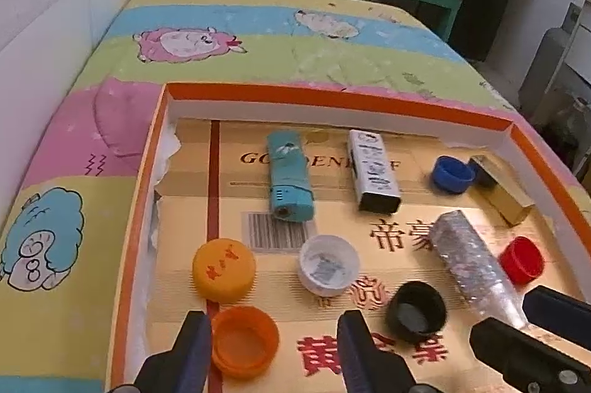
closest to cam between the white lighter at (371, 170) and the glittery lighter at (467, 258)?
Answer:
The glittery lighter is closer to the camera.
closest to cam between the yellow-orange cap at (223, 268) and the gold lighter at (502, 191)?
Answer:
The yellow-orange cap is closer to the camera.
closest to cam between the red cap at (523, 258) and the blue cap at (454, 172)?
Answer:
The red cap is closer to the camera.
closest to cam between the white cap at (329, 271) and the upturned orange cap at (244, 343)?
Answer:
The upturned orange cap is closer to the camera.
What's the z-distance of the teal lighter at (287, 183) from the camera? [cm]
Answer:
It's 21.5 centimeters away.
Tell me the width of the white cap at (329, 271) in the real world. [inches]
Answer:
It's about 1.2 inches across.
